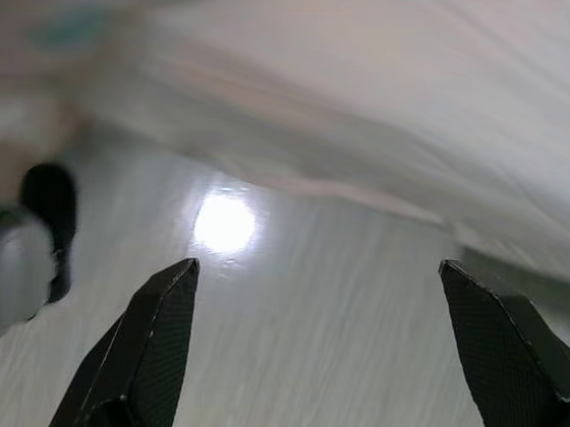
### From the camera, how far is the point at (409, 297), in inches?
Maybe 26in.

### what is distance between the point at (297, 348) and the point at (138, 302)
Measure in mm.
Looks like 573mm.

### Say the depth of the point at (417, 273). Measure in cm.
I'd estimate 66cm.

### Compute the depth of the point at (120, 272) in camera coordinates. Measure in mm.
It's about 552mm away.

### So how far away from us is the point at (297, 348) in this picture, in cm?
62cm.

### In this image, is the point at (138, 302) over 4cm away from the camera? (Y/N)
Y

